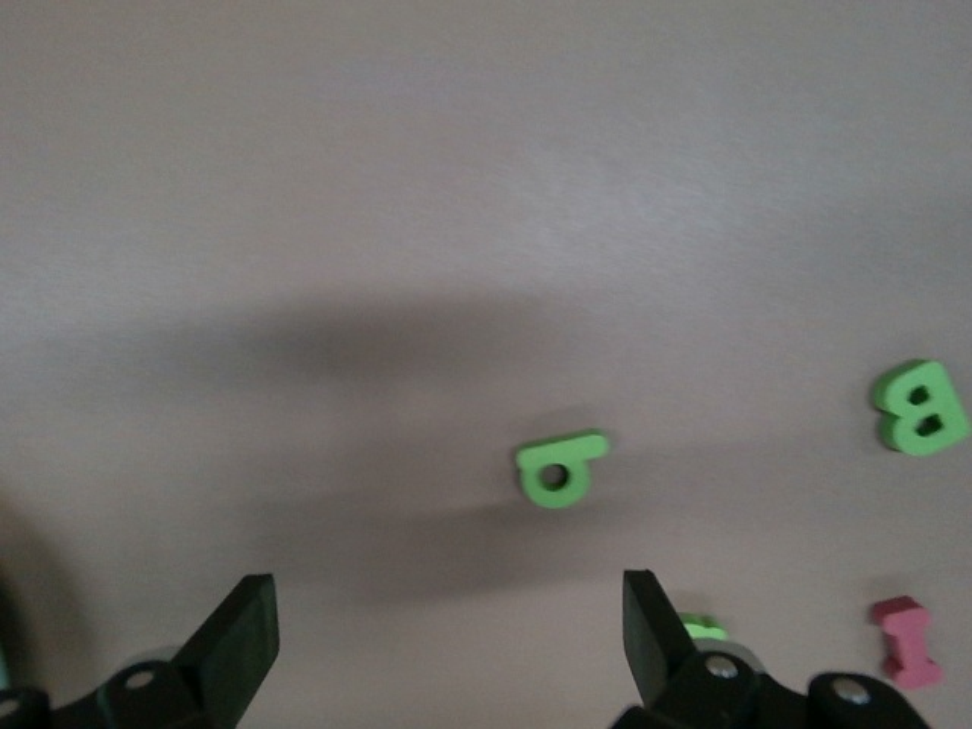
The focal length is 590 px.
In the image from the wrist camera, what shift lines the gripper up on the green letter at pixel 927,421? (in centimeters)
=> right: 17.0, up: 3.4
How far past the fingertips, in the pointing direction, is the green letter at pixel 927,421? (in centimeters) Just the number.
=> 5.0
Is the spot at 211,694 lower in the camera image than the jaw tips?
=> yes
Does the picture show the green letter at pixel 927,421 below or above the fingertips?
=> above
